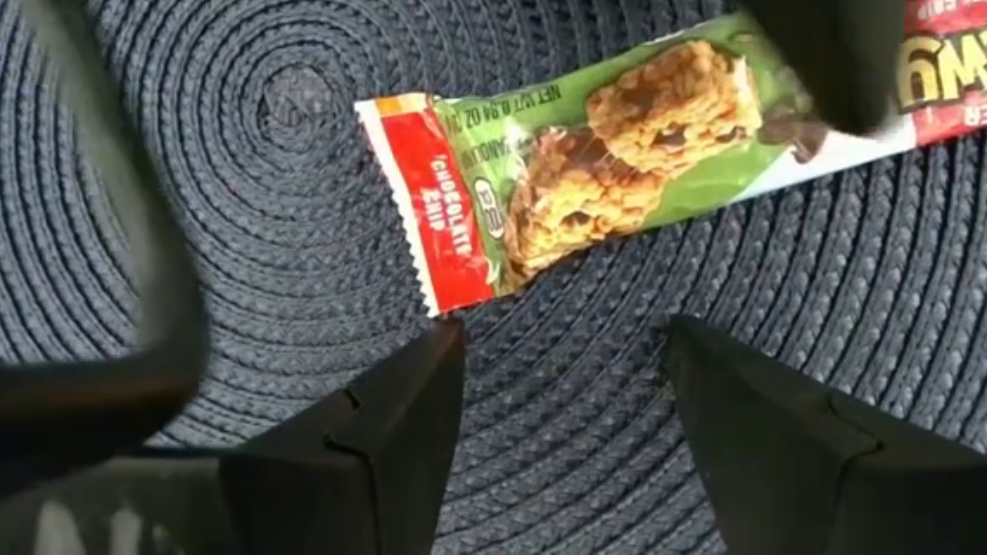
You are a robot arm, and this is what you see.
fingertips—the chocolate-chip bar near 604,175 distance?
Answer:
approximately 1.3 inches
